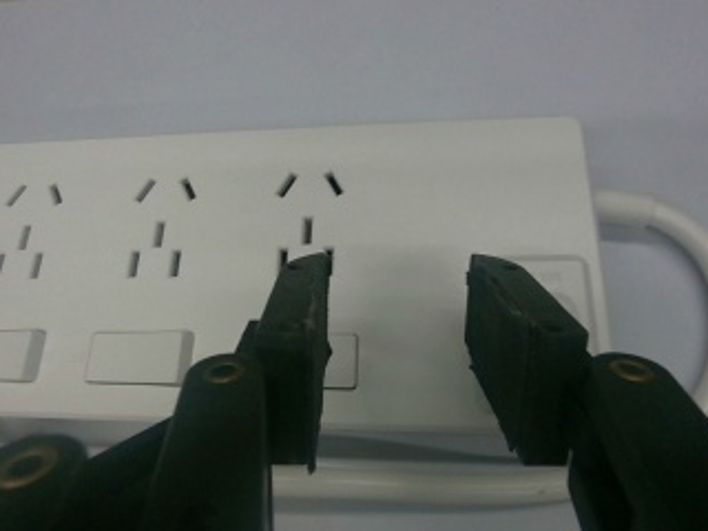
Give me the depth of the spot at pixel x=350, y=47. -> about 18.3 cm
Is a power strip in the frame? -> yes
